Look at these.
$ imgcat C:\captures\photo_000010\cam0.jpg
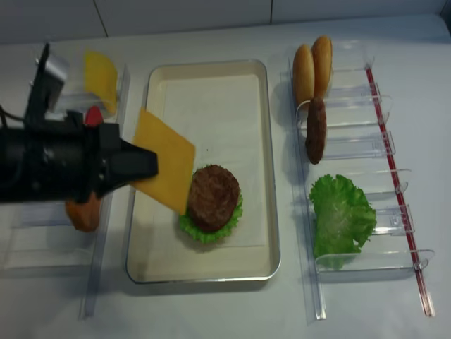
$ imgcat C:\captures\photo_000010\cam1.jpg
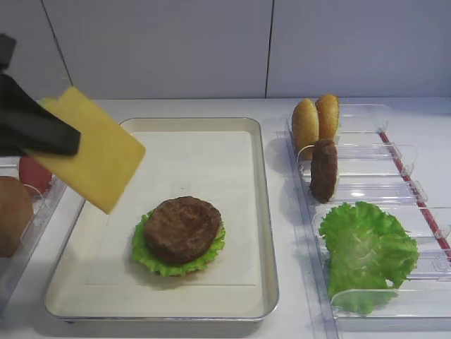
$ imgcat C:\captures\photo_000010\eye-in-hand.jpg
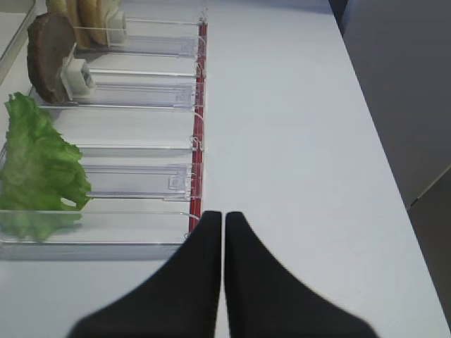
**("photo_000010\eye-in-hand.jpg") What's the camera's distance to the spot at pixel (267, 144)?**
Maybe 16.2in.

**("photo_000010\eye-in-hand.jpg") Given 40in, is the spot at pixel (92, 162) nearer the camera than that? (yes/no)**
Yes.

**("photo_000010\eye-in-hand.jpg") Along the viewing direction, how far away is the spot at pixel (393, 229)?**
Around 14.3in.

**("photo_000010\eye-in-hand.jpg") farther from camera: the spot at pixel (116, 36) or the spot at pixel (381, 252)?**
The farther one is the spot at pixel (116, 36).

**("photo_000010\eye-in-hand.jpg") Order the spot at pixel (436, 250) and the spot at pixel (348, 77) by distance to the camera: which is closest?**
The closer one is the spot at pixel (348, 77).

